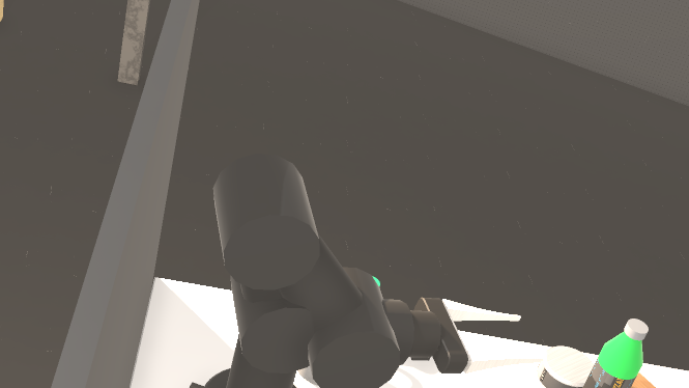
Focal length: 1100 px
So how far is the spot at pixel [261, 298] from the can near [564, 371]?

56 cm

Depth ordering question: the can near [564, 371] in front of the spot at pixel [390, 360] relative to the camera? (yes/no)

no

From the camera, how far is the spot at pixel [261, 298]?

126 cm

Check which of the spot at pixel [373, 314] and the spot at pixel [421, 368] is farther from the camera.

the spot at pixel [421, 368]

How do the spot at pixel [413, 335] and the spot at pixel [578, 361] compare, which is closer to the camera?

the spot at pixel [413, 335]

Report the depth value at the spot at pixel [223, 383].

142 cm

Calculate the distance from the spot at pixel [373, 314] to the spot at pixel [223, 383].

26 cm

